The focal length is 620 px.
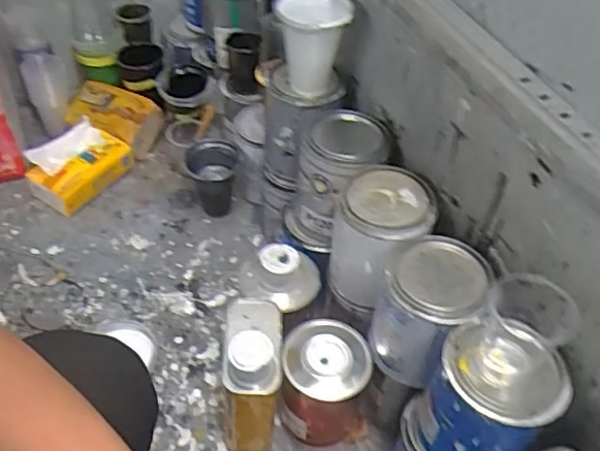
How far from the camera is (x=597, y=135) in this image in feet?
1.573

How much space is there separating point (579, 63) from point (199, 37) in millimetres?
837

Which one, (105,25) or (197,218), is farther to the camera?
(105,25)

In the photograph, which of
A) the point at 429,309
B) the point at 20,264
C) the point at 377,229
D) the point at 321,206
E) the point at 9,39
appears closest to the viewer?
the point at 429,309

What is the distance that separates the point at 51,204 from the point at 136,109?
234 mm

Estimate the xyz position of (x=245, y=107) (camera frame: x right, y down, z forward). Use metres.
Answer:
(-0.093, -0.197, 1.052)

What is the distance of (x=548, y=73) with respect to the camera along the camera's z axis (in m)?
0.528

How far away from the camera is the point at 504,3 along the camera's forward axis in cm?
57.1

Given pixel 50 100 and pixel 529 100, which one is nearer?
pixel 529 100

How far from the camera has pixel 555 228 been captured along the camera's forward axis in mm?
555

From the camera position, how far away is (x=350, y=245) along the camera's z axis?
792 mm

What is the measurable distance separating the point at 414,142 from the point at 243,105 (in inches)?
16.02

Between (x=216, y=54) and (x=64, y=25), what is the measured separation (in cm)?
31.5

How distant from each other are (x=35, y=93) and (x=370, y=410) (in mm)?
817

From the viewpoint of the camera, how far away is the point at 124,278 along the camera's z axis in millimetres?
954

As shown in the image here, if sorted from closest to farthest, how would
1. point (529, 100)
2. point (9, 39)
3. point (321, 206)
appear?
point (529, 100) < point (321, 206) < point (9, 39)

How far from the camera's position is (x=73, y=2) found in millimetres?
1168

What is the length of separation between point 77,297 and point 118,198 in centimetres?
21.7

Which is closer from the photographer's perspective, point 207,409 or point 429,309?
point 429,309

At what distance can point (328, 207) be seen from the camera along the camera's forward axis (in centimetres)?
78.3

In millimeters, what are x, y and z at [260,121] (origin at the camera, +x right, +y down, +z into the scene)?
(-65, -168, 1016)

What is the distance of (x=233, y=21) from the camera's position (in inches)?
43.03

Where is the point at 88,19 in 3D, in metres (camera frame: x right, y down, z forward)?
(-0.399, -0.387, 1.172)
